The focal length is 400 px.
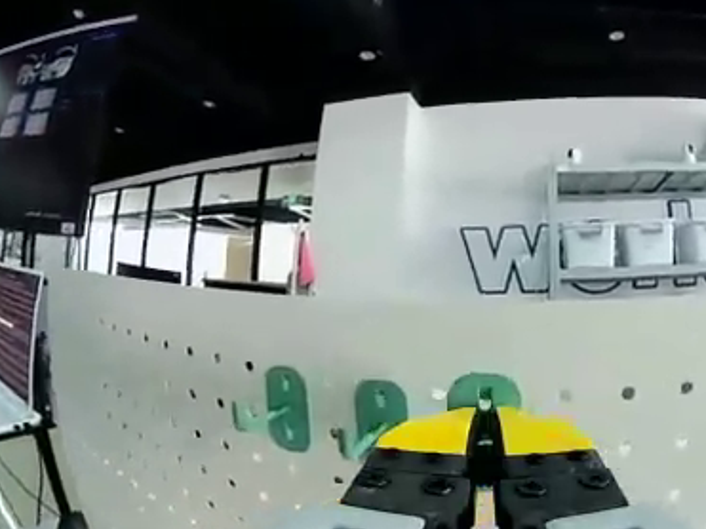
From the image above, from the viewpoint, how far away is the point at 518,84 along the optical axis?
255.7 cm

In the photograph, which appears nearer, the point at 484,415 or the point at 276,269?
the point at 484,415

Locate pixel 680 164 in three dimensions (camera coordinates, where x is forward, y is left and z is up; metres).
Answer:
(1.594, -1.735, 0.523)

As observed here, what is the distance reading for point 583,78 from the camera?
90.30 inches

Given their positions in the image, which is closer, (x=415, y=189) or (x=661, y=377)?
(x=661, y=377)

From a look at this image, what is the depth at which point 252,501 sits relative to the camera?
204 mm

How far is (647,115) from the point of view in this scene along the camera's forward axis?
6.972 ft

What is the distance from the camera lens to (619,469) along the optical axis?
4.83 inches

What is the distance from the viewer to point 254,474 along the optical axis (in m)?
0.203

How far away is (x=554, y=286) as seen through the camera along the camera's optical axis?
5.996 ft

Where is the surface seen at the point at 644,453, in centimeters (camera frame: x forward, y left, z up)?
(11.9, -10.9, -8.3)

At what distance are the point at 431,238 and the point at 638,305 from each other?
8.917 ft

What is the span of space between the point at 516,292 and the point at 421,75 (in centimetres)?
174.0

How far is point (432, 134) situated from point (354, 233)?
961 mm

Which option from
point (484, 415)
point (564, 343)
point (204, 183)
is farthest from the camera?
point (204, 183)

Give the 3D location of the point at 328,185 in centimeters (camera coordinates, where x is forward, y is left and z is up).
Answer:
(292.8, 19.2, 56.7)

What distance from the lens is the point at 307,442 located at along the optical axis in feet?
0.612

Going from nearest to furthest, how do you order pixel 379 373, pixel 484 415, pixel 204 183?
1. pixel 484 415
2. pixel 379 373
3. pixel 204 183

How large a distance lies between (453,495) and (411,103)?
118.31 inches

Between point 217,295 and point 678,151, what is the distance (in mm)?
2986

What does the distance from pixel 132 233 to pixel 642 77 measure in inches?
242.48

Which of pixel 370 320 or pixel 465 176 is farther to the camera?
pixel 465 176

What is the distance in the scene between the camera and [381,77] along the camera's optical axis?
9.180 feet
